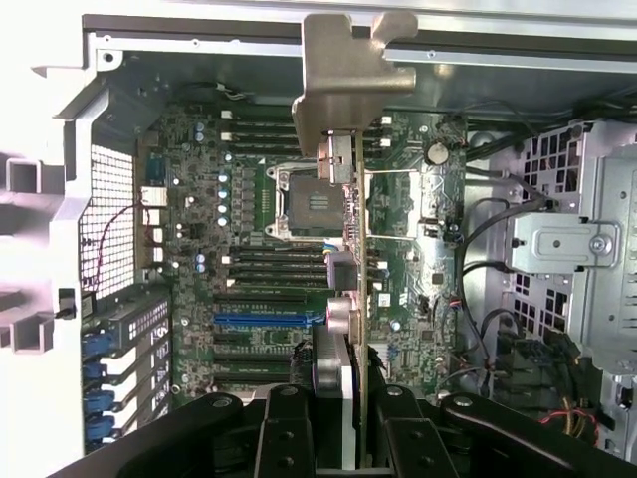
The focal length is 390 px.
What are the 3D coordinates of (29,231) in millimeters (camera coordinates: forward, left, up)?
(388, 289, 12)

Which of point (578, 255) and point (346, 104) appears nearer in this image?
point (346, 104)

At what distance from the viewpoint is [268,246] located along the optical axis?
38.1 cm

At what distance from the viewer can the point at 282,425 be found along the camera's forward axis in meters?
0.09

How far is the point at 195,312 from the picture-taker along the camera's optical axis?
0.39 m

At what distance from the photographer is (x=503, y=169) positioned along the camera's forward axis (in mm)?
401

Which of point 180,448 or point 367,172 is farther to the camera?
point 367,172

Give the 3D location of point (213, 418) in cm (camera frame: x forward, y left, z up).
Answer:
(9.3, 2.5, -4.2)

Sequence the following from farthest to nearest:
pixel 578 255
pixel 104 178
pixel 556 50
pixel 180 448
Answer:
1. pixel 578 255
2. pixel 104 178
3. pixel 556 50
4. pixel 180 448

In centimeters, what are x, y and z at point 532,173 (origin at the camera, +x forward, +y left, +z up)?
(37.4, -20.7, 6.7)

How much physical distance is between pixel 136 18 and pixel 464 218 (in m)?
0.32

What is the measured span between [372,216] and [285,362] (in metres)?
0.17

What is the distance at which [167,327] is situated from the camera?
1.235 feet

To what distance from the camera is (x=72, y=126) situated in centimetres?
23.9

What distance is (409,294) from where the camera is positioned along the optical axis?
15.39 inches

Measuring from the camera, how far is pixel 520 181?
0.39 m

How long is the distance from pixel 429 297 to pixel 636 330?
0.551 feet

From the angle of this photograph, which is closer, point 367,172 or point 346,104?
point 346,104

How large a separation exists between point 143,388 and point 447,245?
1.005 ft

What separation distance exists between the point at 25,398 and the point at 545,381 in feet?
1.66

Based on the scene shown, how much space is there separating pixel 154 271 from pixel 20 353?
0.471ft

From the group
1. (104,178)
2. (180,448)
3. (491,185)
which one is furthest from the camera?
(491,185)

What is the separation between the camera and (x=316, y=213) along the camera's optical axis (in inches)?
14.95
